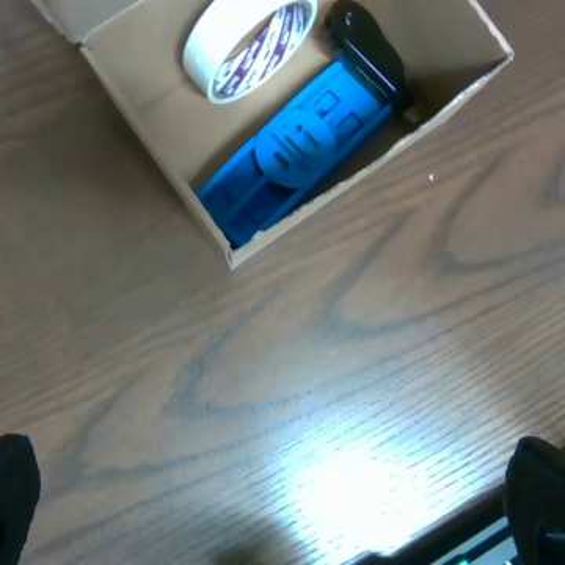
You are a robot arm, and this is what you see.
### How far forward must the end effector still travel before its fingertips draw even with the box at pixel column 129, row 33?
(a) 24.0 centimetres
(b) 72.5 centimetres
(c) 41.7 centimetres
a

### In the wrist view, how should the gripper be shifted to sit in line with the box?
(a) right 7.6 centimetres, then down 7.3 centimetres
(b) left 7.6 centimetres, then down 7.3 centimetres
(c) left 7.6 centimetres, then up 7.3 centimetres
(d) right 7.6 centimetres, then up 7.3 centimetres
c

